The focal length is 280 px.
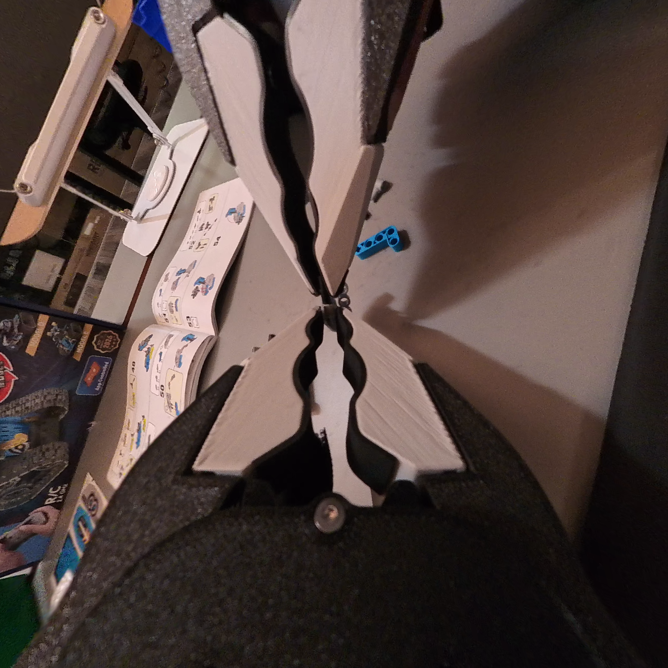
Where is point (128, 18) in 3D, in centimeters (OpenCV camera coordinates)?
(-22.6, -34.7, 30.8)

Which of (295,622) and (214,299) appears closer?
(295,622)

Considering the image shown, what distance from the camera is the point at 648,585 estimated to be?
8.3cm

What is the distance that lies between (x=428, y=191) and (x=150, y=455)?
0.194 m

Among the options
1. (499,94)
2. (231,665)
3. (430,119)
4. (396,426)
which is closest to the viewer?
(231,665)

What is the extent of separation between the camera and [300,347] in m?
0.102

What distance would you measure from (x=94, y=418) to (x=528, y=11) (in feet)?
1.921

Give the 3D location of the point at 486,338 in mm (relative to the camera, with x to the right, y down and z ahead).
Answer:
(76, 2, 140)

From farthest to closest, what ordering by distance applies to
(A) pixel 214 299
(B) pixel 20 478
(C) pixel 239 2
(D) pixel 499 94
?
(B) pixel 20 478, (A) pixel 214 299, (D) pixel 499 94, (C) pixel 239 2

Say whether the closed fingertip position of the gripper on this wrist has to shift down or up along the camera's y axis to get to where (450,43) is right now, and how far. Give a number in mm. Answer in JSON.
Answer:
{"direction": "up", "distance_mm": 190}

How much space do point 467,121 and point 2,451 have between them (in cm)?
54.7

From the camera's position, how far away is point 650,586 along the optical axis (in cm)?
8.2

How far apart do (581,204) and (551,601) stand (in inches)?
6.20

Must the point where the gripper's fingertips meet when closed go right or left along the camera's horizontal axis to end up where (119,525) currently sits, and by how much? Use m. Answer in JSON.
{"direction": "left", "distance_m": 0.041}

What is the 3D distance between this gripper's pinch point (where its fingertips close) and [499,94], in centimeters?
16.3

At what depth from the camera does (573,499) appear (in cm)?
10.8

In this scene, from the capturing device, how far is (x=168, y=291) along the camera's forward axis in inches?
12.52

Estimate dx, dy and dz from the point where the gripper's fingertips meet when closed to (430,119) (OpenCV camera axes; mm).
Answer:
(66, -133, 39)

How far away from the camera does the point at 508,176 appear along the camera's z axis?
152 mm

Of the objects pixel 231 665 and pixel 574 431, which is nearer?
pixel 231 665

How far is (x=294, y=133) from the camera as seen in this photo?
0.120 m

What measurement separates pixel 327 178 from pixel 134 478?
10.5 cm

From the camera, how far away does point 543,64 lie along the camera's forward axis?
0.513 ft

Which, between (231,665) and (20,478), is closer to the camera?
(231,665)

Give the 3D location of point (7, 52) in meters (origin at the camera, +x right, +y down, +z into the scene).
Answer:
(-0.318, -0.275, 0.273)

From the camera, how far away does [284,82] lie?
0.338 feet

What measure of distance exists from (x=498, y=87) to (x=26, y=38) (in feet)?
1.443
